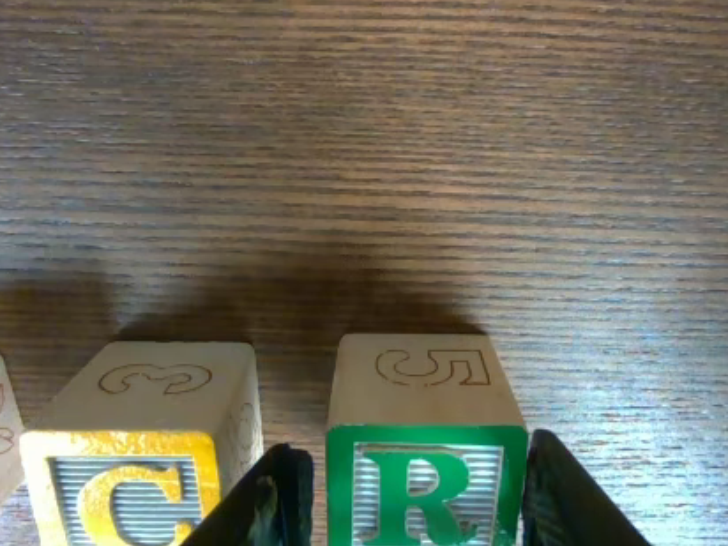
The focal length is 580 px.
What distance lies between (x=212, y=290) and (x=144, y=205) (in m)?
0.020

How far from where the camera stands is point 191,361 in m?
0.108

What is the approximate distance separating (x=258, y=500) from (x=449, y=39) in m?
0.078

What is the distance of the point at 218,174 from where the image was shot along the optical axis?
0.105 m

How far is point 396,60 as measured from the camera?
98mm

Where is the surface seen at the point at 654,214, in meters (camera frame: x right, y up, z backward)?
(0.054, 0.011, -0.104)

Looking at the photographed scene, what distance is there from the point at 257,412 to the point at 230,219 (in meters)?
0.039

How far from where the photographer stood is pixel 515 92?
0.322 ft

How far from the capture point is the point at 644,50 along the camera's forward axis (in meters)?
0.095

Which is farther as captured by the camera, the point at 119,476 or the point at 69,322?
the point at 69,322

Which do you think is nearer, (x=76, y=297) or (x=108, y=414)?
(x=108, y=414)

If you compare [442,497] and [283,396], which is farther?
[283,396]

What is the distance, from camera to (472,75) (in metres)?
0.098

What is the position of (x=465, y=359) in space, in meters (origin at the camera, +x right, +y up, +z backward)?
(0.018, -0.015, -0.101)

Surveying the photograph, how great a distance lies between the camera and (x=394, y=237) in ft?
0.353

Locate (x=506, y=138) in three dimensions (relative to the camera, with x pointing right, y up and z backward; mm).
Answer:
(25, 24, -101)

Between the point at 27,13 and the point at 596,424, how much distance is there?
5.16 inches

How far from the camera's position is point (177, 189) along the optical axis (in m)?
0.106

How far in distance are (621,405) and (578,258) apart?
35mm

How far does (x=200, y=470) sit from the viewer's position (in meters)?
0.090

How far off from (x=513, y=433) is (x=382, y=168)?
0.051m
